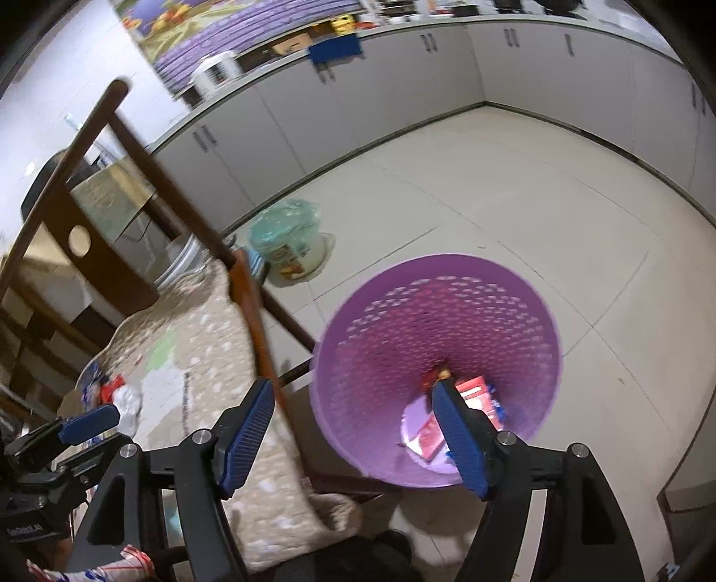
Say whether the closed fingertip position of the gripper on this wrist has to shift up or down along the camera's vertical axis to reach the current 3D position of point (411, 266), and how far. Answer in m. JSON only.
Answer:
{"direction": "up", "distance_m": 0.080}

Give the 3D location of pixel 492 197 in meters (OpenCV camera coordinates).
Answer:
(0.539, -0.430, 0.895)

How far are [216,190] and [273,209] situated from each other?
0.653 metres

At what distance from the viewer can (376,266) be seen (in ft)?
2.951

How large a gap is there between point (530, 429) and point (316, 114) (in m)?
1.641

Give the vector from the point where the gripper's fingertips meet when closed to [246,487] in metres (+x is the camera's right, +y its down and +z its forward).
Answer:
(-0.084, 0.102, 0.041)

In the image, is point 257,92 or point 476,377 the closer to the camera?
point 476,377

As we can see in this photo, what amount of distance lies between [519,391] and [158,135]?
2319 mm

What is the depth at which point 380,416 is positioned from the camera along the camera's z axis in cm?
34.9

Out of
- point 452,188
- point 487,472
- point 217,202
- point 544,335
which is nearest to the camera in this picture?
point 487,472

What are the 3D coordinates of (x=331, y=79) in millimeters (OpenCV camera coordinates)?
(-114, -1267, 1128)

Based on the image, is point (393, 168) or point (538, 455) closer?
point (538, 455)

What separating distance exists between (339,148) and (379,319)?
1509mm

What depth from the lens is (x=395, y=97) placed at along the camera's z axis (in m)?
1.314

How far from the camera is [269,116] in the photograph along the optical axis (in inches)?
45.79

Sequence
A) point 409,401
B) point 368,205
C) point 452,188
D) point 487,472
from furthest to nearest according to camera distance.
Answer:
1. point 368,205
2. point 452,188
3. point 409,401
4. point 487,472

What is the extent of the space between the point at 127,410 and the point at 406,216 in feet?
3.371

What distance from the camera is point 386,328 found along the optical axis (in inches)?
12.58

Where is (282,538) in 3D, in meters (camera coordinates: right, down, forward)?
(-0.053, 0.172, 0.148)

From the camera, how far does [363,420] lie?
0.952 ft

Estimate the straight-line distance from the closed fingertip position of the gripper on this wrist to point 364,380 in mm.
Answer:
190

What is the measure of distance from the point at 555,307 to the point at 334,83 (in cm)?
151.2

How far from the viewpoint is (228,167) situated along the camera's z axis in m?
1.272

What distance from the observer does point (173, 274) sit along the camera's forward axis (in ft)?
2.684

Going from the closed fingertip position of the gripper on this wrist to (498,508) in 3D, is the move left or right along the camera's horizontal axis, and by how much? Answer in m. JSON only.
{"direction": "right", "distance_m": 0.034}

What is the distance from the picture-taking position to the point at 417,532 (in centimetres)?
41.9
